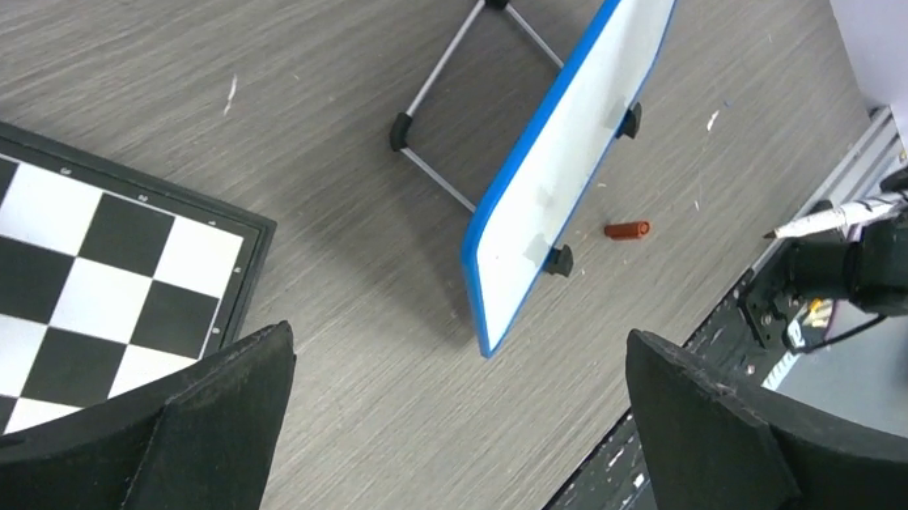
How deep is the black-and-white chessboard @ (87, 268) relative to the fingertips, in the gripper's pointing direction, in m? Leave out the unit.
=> 0.098
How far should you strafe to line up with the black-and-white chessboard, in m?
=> 0.188 to the left
